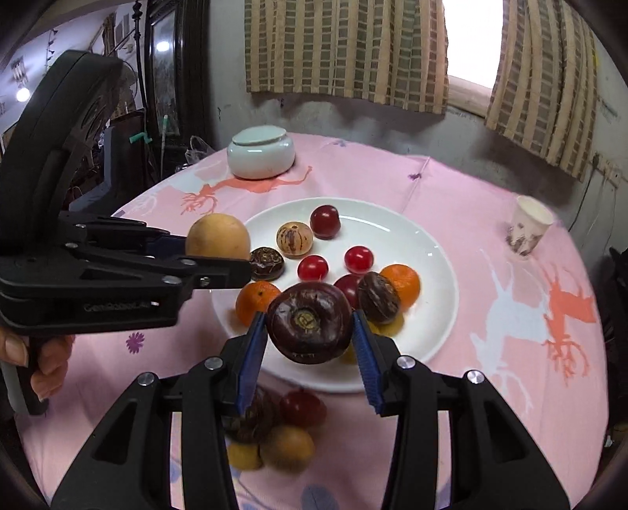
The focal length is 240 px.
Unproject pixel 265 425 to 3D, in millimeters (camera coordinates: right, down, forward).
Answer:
(-29, 109, 125)

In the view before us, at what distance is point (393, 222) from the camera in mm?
305

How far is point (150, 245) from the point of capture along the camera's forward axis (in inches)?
5.20

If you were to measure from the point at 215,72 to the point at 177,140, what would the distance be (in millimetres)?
491

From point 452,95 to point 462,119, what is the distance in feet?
0.343

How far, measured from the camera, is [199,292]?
0.253 meters

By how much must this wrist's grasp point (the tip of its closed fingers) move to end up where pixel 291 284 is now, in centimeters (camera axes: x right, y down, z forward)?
(-2.2, -0.6, 12.8)

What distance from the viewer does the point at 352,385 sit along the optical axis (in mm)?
150

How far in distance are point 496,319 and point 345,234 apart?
223mm

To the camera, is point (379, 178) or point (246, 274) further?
point (379, 178)

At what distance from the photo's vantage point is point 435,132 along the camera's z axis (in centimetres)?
77.7

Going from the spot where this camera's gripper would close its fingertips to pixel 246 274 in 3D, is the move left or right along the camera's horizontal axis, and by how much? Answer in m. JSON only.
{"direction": "left", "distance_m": 0.040}

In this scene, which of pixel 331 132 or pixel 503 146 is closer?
pixel 503 146

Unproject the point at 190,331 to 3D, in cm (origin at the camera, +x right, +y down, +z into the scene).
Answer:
(-12.4, 7.8, 21.8)

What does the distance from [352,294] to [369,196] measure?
0.749ft

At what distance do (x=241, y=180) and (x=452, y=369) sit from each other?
18.15 inches

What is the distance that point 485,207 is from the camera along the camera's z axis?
0.367 m

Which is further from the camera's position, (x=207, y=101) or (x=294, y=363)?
(x=207, y=101)

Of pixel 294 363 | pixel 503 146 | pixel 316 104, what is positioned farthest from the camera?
pixel 316 104

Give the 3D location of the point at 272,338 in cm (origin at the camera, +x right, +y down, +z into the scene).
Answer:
(-1.8, 3.9, 10.9)

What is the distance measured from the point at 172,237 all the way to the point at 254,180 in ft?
1.089

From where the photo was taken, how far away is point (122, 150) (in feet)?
4.126

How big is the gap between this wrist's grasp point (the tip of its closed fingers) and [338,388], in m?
0.062

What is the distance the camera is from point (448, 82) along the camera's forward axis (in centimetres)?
60.4

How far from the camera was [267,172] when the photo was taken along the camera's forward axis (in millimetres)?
432

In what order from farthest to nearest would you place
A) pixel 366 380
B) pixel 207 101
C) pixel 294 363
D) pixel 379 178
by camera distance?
pixel 207 101, pixel 379 178, pixel 294 363, pixel 366 380

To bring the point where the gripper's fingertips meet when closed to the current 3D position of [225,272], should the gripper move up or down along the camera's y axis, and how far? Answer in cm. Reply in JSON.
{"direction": "up", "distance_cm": 2.8}
